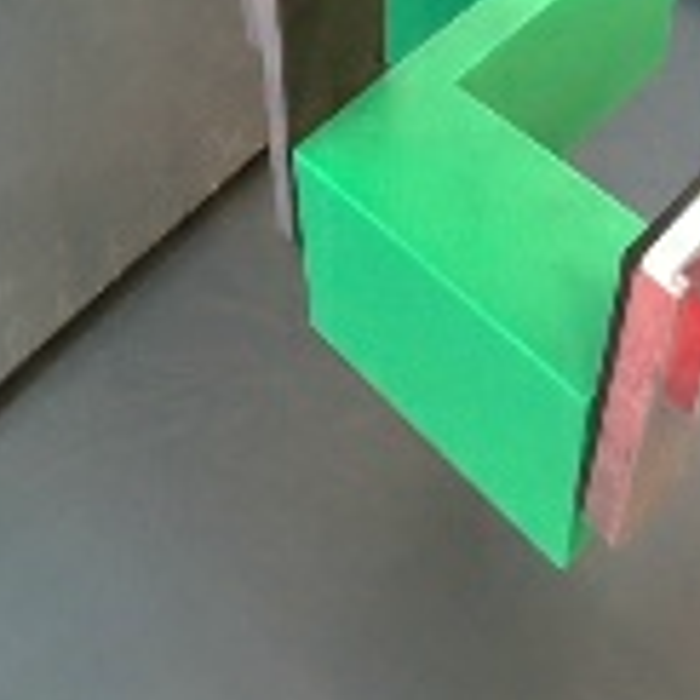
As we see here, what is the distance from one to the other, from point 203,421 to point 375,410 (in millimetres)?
53

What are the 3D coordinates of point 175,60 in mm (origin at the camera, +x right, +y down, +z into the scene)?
(-58, -71, 314)

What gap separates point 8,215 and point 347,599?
139 millimetres

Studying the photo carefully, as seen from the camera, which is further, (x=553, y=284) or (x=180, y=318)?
(x=180, y=318)

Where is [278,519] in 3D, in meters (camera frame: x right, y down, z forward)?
(-0.020, 0.037, 0.259)

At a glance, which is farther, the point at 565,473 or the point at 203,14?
the point at 203,14

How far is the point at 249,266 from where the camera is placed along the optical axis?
310 mm

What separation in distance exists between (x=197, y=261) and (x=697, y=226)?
223 mm

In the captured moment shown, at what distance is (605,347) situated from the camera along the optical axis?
0.402ft

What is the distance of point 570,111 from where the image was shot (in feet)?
0.644

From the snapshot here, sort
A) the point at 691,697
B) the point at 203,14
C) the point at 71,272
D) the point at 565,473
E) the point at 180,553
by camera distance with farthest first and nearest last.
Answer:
the point at 203,14 > the point at 71,272 > the point at 180,553 > the point at 691,697 > the point at 565,473

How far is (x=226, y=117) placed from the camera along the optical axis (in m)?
0.322

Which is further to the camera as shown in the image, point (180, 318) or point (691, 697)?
point (180, 318)

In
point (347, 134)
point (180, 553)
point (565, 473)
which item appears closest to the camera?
point (565, 473)

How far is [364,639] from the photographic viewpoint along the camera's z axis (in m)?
0.236

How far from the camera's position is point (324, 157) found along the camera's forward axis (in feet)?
0.521

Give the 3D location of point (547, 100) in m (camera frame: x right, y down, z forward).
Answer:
(0.041, -0.038, 0.190)

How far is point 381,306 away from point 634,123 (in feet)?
0.665

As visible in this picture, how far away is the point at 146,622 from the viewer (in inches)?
9.70

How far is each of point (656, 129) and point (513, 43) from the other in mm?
167

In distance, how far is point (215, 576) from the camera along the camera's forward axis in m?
0.251

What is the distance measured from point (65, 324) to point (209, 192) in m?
0.058

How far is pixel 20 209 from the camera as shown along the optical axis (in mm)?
289
